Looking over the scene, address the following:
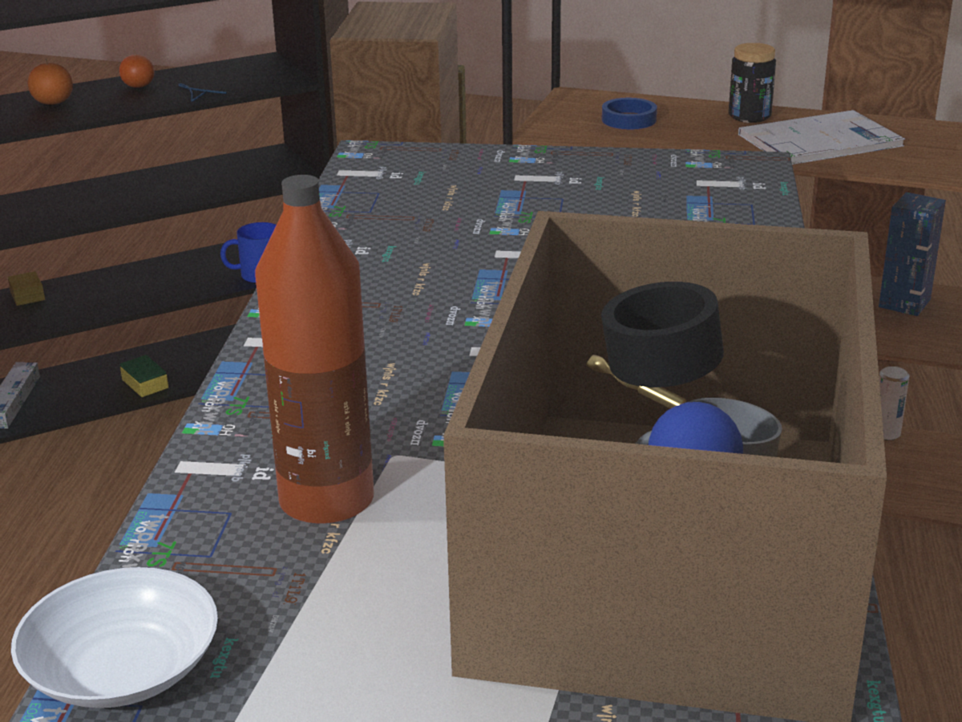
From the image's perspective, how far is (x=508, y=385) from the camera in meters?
1.175

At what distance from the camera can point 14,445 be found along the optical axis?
2719mm

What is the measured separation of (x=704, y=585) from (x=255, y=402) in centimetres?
61.3

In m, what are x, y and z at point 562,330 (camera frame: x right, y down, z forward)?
(0.079, -0.030, 1.378)

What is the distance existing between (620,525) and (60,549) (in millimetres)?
1655

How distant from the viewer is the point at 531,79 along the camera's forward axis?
14.392ft

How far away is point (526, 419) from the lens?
1.288m

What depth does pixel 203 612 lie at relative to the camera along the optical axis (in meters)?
1.131

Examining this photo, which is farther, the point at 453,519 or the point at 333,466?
the point at 333,466

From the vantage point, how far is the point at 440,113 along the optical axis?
2.696 metres

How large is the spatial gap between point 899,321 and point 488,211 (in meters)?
0.900

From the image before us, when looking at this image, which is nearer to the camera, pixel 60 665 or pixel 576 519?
pixel 576 519

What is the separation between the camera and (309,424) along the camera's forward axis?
1.230 m

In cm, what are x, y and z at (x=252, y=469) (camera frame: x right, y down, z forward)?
(-21.8, 10.4, 136.0)

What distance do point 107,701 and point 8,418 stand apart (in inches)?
72.41

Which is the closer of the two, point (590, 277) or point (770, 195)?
point (590, 277)

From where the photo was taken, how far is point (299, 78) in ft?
8.976
